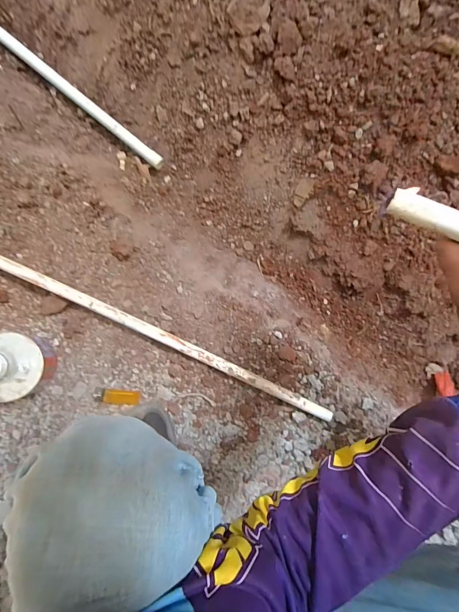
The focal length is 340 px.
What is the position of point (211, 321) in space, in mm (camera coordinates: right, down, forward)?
(-32, 28, 584)

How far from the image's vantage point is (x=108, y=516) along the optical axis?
174 mm

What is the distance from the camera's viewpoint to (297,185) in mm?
683

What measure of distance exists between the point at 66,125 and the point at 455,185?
0.761 meters

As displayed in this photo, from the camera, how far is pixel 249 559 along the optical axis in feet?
0.682

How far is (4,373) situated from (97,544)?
1.314 feet

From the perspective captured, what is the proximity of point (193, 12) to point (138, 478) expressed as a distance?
2.426ft

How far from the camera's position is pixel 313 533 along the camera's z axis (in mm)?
243

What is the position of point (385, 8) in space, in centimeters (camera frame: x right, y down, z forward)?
(27.2, -52.0, 61.7)

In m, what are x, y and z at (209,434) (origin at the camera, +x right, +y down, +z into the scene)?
(-0.038, 0.235, 0.603)

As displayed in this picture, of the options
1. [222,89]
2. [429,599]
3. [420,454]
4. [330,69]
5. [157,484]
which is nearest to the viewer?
[157,484]

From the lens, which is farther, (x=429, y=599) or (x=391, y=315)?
(x=391, y=315)

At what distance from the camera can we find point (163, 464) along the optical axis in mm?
211

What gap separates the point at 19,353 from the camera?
48.8 cm

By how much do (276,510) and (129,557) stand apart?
12.9 centimetres

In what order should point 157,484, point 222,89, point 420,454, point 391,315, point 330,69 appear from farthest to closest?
point 391,315 → point 222,89 → point 330,69 → point 420,454 → point 157,484

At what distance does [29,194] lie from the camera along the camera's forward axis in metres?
0.570

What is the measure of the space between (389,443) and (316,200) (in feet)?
1.704

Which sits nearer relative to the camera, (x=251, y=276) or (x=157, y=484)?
(x=157, y=484)

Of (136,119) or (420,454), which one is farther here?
(136,119)

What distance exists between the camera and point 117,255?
1.941 feet

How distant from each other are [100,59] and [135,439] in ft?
2.403

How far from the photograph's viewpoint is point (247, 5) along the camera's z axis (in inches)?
23.38
